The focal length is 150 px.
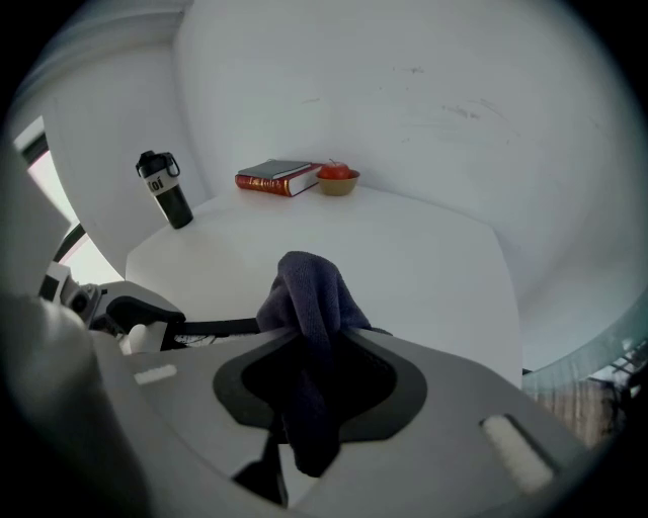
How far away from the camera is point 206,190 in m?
1.191

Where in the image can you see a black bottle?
[169, 193]

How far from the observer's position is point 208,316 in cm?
16.1

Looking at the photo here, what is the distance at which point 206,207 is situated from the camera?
406 mm

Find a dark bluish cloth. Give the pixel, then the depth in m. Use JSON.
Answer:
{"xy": [309, 294], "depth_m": 0.106}

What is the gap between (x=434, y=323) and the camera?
0.470ft

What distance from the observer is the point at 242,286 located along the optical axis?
0.194 m

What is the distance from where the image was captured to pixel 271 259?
0.230 m

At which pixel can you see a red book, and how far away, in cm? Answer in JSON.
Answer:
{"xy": [275, 184], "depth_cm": 38.8}

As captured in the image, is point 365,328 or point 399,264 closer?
point 365,328

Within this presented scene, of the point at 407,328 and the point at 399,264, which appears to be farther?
the point at 399,264

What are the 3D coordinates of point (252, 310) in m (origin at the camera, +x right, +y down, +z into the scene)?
(-0.086, 0.067, 0.169)

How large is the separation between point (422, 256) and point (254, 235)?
299 millimetres

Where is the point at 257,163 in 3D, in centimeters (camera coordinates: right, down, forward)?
(-30.8, -42.5, 61.8)

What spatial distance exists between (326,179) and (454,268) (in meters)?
0.320

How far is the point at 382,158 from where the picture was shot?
1.175ft

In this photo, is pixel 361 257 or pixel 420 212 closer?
pixel 361 257

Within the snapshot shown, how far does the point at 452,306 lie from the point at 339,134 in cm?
47.9

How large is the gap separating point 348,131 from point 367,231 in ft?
1.023

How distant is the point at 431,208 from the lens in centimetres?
33.0
